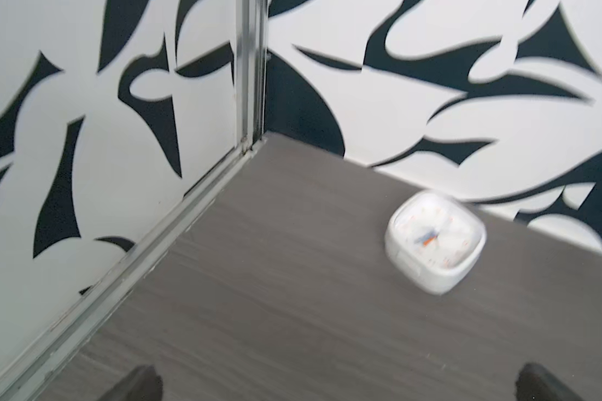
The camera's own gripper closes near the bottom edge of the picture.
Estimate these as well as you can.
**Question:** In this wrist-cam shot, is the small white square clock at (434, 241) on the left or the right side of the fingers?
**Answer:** right

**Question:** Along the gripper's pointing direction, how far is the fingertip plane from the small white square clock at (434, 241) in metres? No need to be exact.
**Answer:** ~0.26 m

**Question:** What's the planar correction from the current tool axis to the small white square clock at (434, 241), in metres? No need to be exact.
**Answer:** right: 0.12 m, then down: 0.14 m

